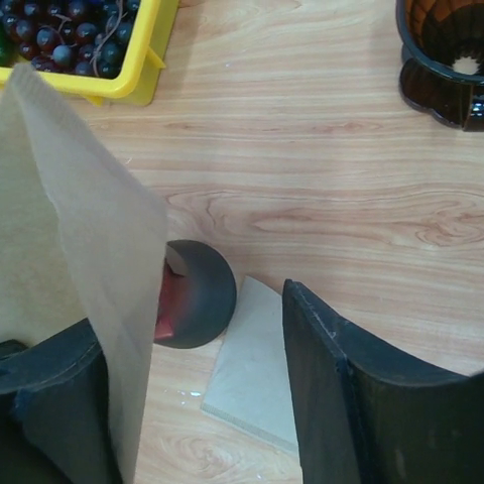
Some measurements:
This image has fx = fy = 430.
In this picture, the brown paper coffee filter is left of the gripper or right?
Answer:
Confirmed: left.
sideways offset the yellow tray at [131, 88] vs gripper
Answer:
That's 6.6 cm left.
